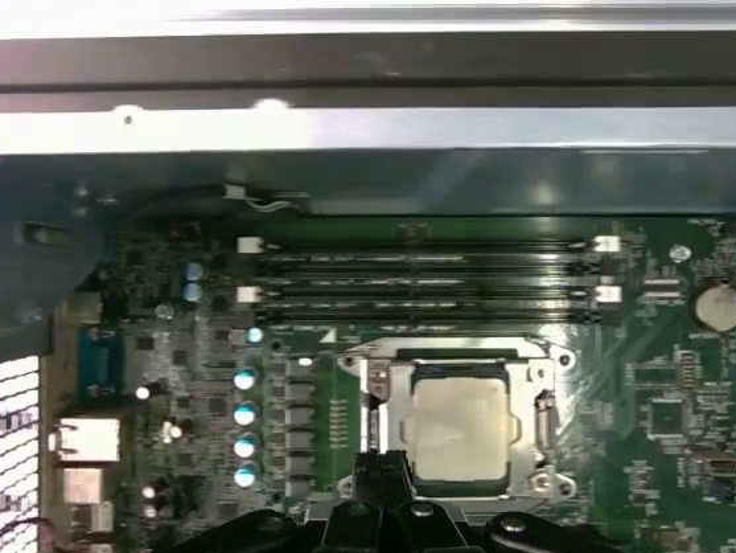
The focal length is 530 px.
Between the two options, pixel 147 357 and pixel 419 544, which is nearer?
pixel 419 544

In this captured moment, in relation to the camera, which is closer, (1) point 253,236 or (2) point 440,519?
(2) point 440,519

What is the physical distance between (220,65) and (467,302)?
0.169 m

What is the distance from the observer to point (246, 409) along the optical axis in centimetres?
22.0

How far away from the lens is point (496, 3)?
253mm

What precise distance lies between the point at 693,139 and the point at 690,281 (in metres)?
0.178

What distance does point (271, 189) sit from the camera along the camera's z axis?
0.625 feet

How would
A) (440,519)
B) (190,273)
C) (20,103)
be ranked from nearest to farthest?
(20,103), (440,519), (190,273)

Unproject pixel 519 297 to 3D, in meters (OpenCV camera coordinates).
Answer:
(0.066, 0.009, 0.231)

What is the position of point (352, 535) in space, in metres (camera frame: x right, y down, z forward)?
(-0.003, 0.049, 0.100)

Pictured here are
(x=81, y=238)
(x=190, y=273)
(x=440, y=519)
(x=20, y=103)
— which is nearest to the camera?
(x=20, y=103)

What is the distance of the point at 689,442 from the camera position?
9.23 inches

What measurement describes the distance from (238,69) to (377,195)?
11.7 centimetres

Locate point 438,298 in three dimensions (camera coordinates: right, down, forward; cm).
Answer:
(3.0, 0.9, 23.0)

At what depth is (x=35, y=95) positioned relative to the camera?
0.266 ft

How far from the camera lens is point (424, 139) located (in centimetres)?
8.3

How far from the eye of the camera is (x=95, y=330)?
0.735ft

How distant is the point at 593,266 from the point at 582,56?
15.5 cm

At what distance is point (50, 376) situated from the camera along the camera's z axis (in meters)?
0.197

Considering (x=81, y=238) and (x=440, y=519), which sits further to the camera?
(x=81, y=238)

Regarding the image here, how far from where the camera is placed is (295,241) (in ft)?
0.752

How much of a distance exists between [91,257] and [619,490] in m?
0.235

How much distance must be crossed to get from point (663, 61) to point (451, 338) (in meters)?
0.160
